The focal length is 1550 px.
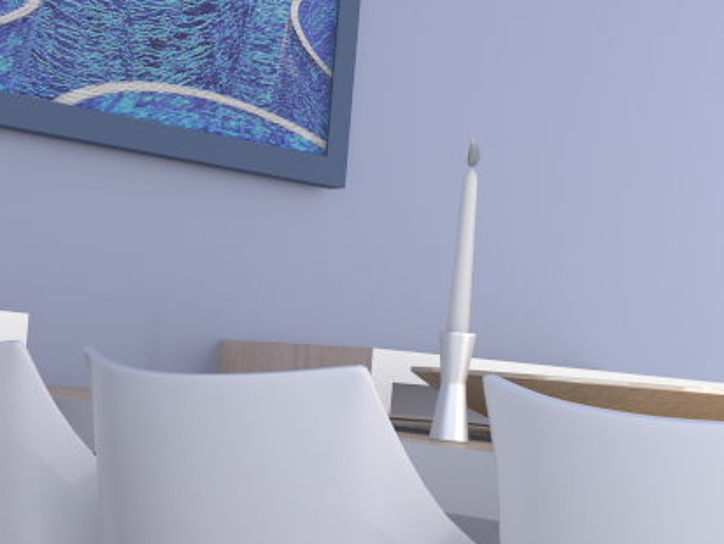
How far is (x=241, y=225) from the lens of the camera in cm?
333

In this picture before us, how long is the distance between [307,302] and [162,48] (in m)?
0.69

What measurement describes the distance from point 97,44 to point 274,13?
0.46 metres

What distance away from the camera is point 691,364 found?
4.46m

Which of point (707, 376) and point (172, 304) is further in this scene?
point (707, 376)

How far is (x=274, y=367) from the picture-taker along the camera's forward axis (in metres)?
3.16

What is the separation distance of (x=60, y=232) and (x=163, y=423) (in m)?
1.61

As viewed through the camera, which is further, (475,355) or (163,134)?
(475,355)

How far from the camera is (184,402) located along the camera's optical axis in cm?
145

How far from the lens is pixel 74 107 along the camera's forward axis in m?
2.95

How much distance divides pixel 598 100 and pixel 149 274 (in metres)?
1.51

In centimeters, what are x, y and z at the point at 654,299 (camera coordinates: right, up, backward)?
(79, -8, -434)

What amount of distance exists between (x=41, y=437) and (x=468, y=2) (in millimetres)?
2273

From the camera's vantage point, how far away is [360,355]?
9.78 ft

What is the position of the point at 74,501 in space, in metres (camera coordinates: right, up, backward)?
(-0.34, -0.27, -1.82)

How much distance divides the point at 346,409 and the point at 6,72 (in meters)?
1.69

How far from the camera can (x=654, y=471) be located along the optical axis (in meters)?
1.07

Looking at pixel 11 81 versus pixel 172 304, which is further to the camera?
pixel 172 304

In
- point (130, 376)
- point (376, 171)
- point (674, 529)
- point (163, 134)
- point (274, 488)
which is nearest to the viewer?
point (674, 529)

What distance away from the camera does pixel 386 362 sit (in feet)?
9.79

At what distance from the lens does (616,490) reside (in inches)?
43.1

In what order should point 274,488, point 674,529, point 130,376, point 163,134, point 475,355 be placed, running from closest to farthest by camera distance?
point 674,529 → point 274,488 → point 130,376 → point 163,134 → point 475,355

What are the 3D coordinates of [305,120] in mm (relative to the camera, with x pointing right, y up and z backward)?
(-122, 323, -3361)
